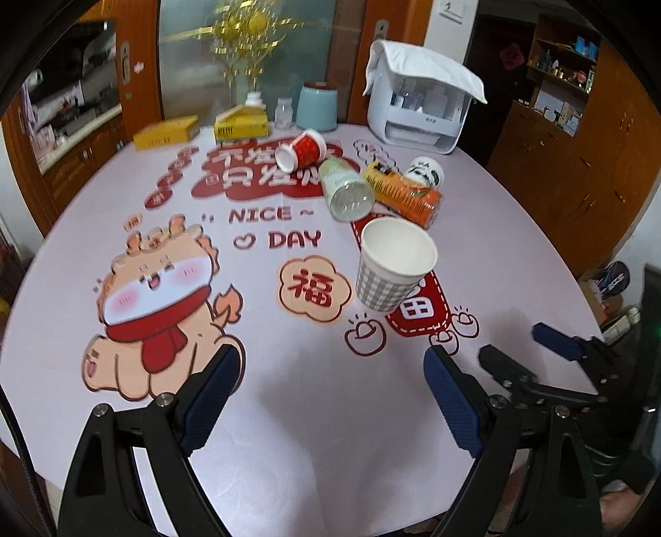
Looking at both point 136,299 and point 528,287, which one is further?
point 528,287

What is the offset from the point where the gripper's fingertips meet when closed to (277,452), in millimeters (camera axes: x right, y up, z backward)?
(-42, -109, -44)

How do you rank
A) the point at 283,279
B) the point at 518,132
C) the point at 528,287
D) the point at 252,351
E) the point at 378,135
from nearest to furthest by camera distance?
1. the point at 252,351
2. the point at 283,279
3. the point at 528,287
4. the point at 378,135
5. the point at 518,132

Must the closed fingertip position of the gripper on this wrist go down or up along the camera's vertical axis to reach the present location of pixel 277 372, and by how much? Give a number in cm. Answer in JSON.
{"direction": "down", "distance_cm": 5.0}

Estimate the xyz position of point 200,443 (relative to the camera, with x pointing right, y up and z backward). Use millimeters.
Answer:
(-44, -57, -66)

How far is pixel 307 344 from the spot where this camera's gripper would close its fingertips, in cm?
11.7

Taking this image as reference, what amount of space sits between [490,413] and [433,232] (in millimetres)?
360

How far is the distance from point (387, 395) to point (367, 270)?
120mm

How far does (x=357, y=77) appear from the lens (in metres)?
0.577

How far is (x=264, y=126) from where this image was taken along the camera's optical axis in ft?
1.710

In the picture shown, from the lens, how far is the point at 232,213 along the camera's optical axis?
13.78 inches

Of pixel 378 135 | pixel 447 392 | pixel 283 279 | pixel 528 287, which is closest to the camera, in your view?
pixel 447 392

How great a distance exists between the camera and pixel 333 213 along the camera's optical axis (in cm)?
34.7

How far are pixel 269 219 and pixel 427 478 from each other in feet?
1.212

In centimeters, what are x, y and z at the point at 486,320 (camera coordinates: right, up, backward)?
(20.7, -5.3, -28.6)

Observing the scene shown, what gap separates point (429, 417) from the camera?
20.6 centimetres

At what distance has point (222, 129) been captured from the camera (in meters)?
0.491

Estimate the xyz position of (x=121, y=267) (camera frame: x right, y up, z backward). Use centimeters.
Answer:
(-28.5, 1.8, -26.3)

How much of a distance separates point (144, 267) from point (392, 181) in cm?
37.4

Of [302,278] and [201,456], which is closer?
[201,456]

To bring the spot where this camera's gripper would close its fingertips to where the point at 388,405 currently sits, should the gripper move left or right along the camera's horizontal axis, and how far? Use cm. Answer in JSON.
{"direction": "right", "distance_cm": 5.6}

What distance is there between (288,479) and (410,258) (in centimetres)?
23.6

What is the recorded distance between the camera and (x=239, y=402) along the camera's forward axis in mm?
197

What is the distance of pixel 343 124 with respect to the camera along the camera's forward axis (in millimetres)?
710

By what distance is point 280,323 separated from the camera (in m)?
0.252

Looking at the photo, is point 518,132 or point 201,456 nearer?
point 201,456

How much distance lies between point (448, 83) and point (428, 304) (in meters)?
0.546
